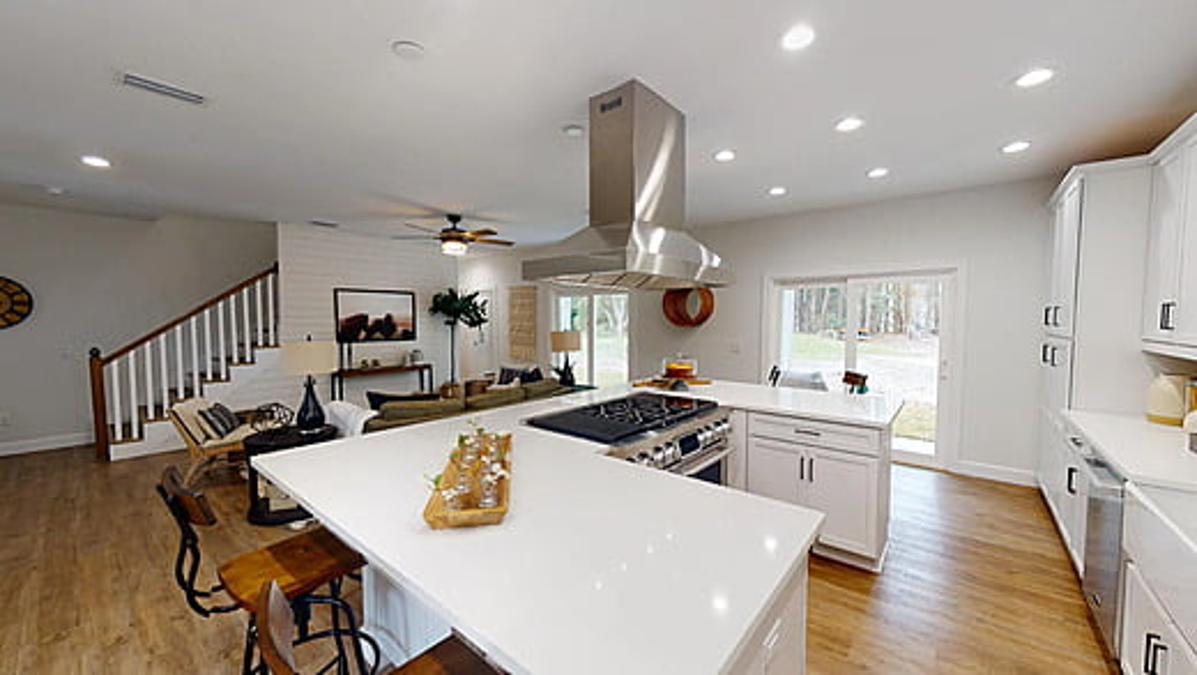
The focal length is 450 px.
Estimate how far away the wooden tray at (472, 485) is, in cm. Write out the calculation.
Edges: (475, 429), (474, 527)
Real size ≈ 26.4 cm
Size in pixels = √((475 - 474)² + (527 - 429)²) = 98 px
Depth = focal length × real size / size in pixels = 450 × 26.4 / 98 = 121.2 cm
